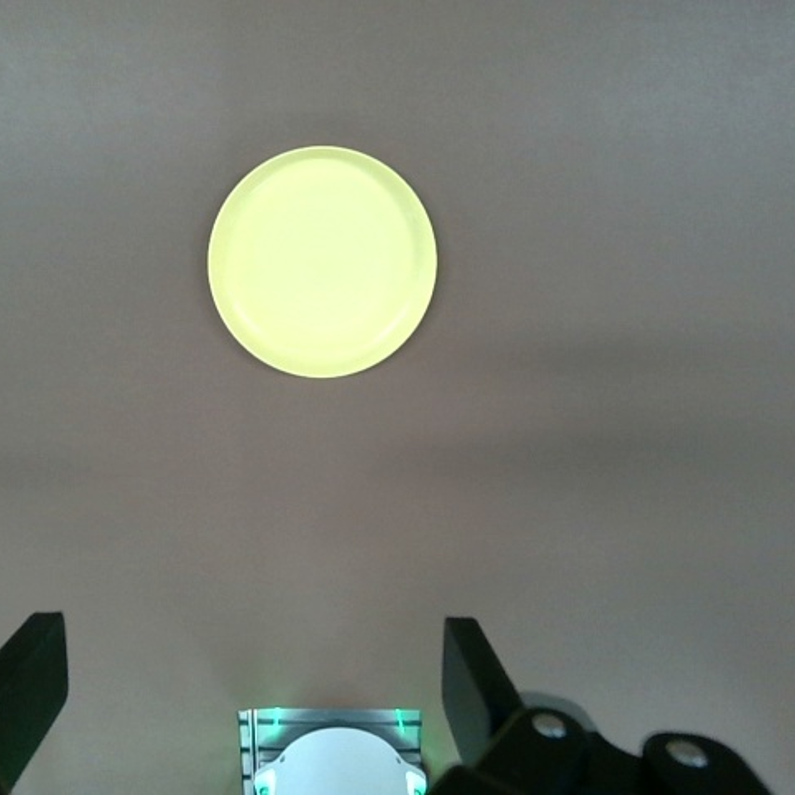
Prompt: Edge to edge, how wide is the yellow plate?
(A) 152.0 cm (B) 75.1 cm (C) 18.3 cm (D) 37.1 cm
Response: C

